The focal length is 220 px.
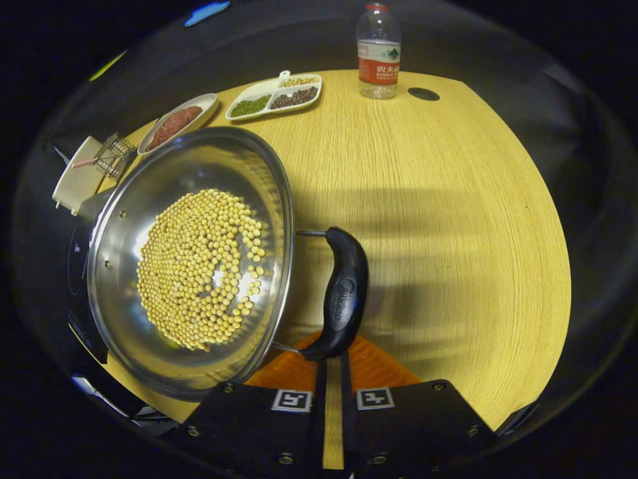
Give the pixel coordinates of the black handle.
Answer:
[341,296]

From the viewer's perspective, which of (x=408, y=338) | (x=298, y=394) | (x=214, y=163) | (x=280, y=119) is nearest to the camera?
(x=298, y=394)

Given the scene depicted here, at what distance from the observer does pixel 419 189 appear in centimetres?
19.4

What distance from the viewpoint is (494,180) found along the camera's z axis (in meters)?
0.184

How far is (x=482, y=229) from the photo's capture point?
16.8cm

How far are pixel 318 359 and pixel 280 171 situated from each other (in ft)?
0.419

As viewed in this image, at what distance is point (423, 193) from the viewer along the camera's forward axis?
0.191 meters

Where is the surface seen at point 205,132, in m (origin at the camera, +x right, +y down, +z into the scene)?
(-0.119, -0.126, 0.169)

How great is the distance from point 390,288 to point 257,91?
428mm

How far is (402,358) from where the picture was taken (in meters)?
0.139

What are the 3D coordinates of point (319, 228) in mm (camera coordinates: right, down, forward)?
(1, -11, 191)

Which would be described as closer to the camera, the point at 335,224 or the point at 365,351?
the point at 365,351

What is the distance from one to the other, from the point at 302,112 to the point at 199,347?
0.362 metres

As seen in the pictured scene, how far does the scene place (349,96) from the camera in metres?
0.268

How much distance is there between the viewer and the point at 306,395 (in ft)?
0.198

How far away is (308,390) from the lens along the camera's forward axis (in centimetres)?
7.1

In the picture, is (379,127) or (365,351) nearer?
(365,351)

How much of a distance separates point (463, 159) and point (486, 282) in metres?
0.167
